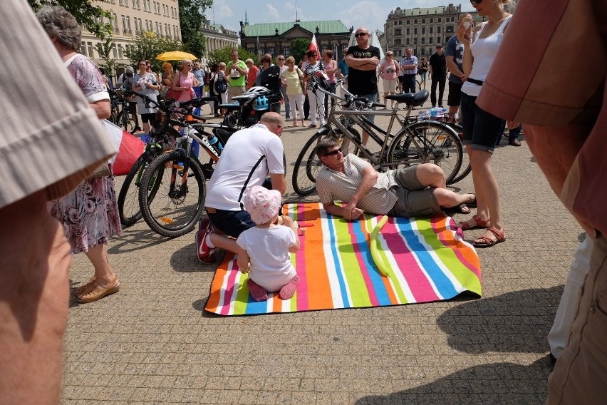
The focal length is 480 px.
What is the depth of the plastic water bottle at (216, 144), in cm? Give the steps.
Edge pixels: (209, 135), (223, 148)
Actual size ≈ 21.6 cm
Size in the image = √((223 − 209)² + (148 − 135)²) = 19 px
Depth = focal length × actual size / size in the image = 480 × 21.6 / 19 = 545.7 cm
